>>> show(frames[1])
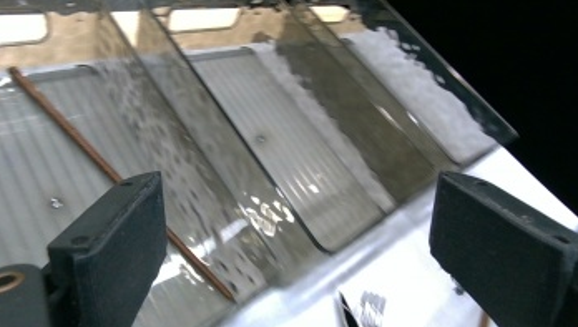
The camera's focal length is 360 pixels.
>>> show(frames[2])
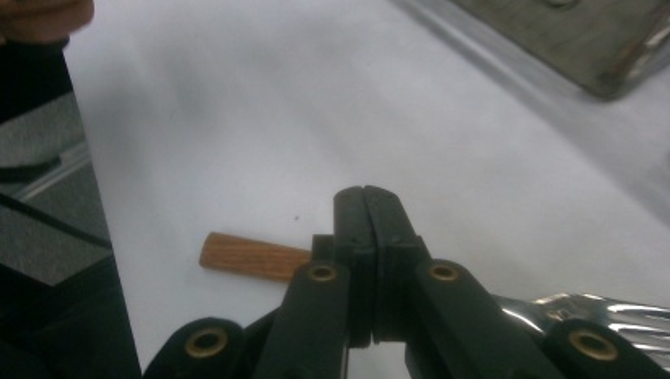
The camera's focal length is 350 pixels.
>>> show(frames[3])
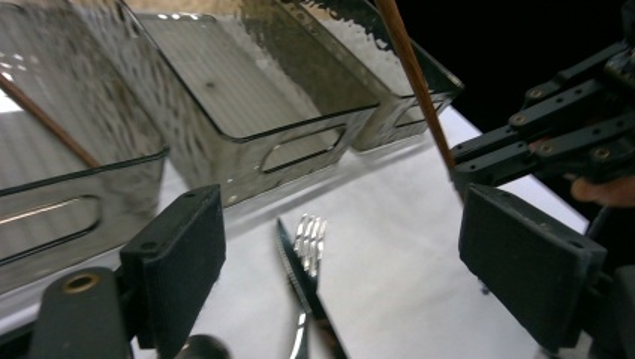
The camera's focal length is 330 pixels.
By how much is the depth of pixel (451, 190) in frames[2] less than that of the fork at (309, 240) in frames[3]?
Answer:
0.09 m
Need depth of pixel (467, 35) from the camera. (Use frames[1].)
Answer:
1.14 m
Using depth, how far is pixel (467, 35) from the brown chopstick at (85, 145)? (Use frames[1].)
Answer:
1.19 m
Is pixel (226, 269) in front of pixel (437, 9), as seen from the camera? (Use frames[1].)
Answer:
Yep
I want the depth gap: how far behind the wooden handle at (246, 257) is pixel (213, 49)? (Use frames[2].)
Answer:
0.08 m
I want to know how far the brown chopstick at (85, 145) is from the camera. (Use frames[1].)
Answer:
0.26 m
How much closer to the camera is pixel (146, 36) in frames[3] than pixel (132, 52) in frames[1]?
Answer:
0.05 m
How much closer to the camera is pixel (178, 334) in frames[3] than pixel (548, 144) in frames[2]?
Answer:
0.09 m
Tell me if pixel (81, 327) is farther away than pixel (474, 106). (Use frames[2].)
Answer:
Yep
